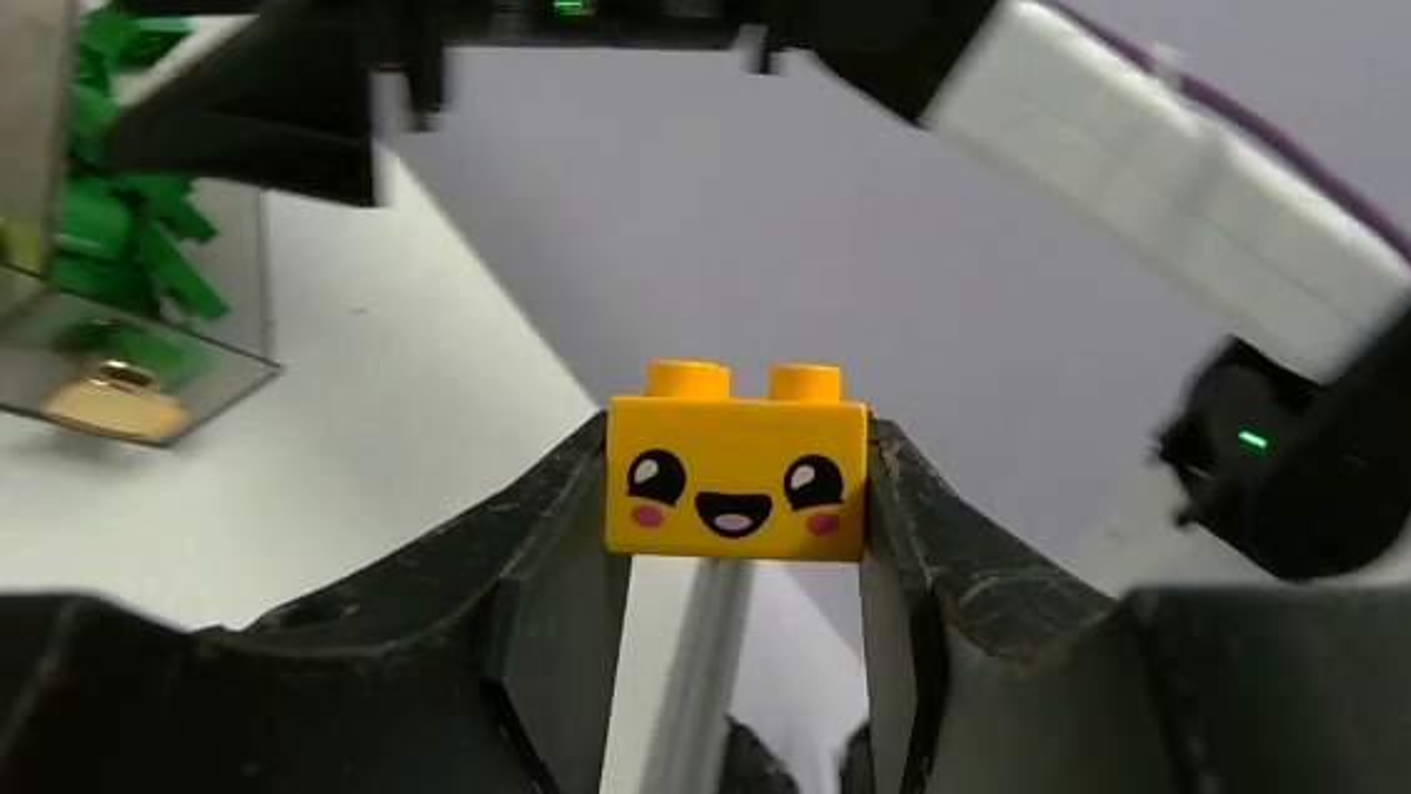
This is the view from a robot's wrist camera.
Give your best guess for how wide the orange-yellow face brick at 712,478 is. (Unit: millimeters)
19 mm
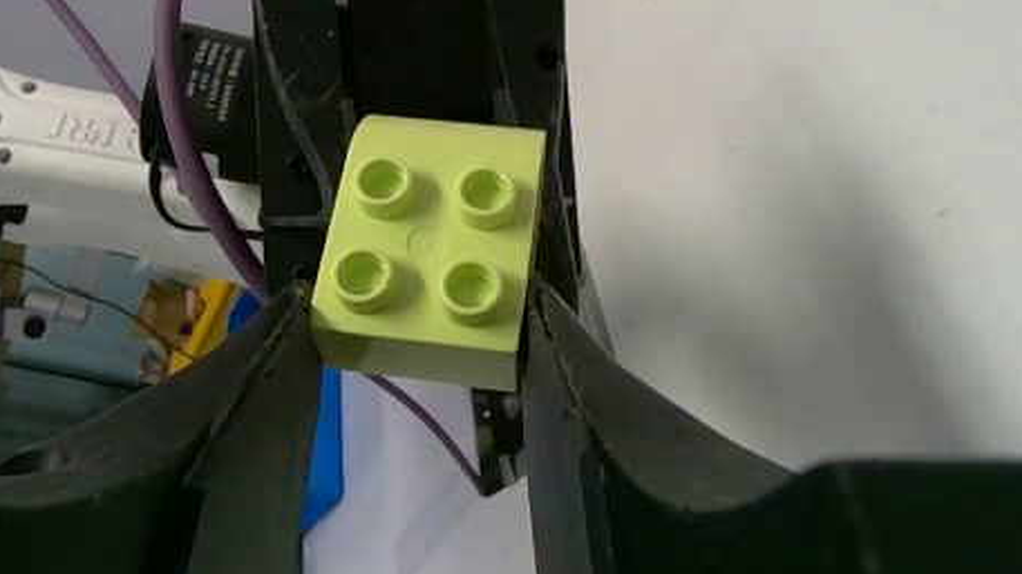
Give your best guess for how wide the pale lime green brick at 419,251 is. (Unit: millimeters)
32 mm
